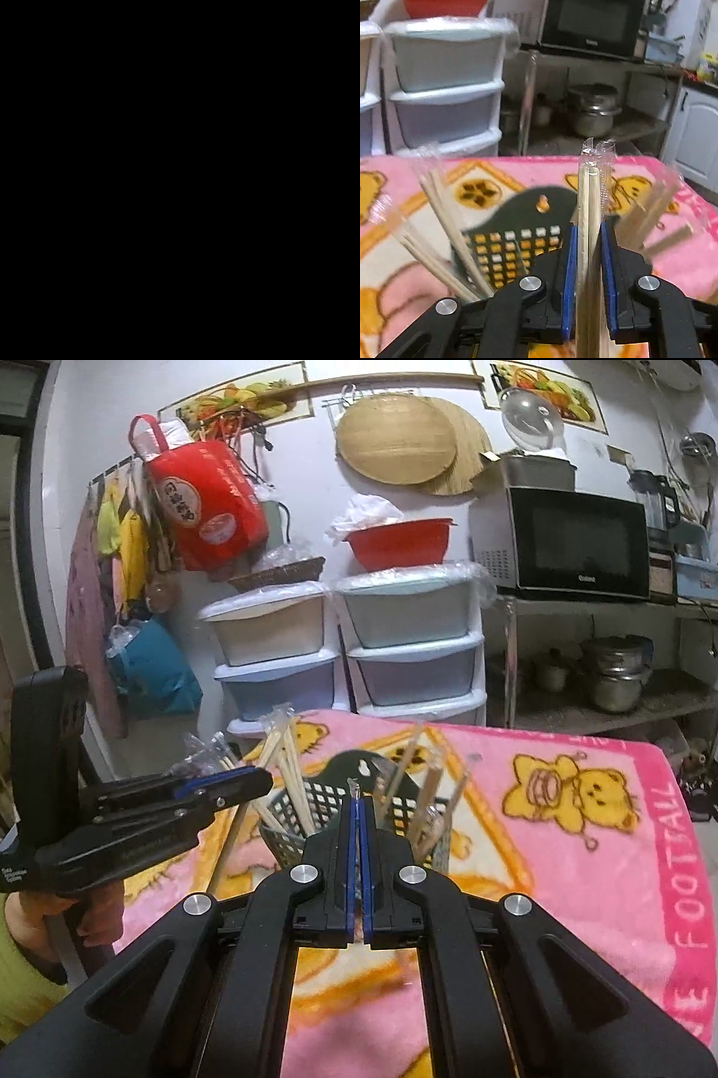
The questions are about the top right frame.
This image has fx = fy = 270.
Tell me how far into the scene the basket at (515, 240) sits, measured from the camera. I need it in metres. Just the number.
0.258
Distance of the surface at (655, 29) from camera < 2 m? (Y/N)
Y.
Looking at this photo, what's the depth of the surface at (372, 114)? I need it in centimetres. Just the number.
59.2
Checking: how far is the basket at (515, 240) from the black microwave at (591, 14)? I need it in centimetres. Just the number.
78.1
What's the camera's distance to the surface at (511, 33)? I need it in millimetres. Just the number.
684
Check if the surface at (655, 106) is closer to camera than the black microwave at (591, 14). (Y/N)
N.
